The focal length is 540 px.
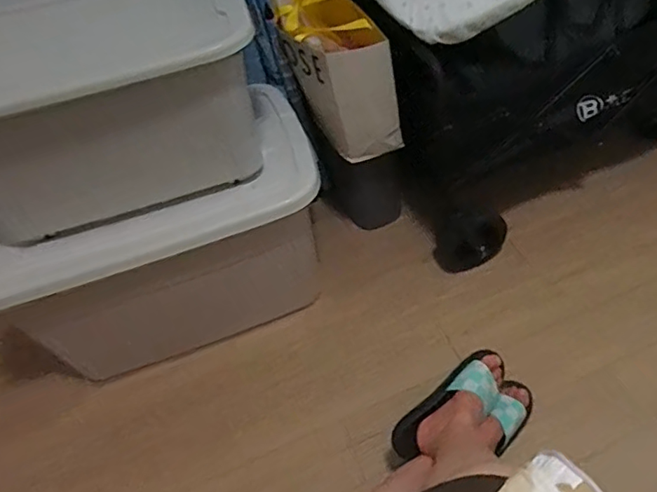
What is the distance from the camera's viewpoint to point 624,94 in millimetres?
1091

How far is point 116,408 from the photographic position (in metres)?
1.169

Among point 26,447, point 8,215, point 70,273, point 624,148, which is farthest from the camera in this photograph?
point 624,148

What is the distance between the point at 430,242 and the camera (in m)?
1.282

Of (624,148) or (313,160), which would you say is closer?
(313,160)

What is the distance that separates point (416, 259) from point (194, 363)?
1.789ft

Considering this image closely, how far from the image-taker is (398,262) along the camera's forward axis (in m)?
1.302

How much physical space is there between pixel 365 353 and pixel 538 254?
0.470 m

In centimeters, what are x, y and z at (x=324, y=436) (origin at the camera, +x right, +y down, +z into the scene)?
(-0.3, 36.2, 107.3)

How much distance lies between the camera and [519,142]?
1.114 meters

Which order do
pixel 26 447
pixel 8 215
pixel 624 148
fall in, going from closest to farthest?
pixel 8 215, pixel 26 447, pixel 624 148

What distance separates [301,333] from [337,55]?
23.82 inches

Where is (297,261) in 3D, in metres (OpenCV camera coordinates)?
(-0.061, 0.031, 1.127)

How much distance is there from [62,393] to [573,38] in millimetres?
1272

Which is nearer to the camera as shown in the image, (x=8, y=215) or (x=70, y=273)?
(x=70, y=273)

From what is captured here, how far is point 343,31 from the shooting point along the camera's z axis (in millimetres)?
1035

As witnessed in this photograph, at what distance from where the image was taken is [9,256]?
3.275 feet

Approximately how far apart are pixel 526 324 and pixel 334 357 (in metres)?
0.421

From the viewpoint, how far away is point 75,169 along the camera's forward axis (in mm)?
1002

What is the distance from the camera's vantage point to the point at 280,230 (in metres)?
1.019

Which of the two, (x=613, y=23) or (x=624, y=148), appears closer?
(x=613, y=23)

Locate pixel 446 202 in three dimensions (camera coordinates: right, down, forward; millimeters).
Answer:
(277, -101, 1239)

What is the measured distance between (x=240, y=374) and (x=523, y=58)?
879mm
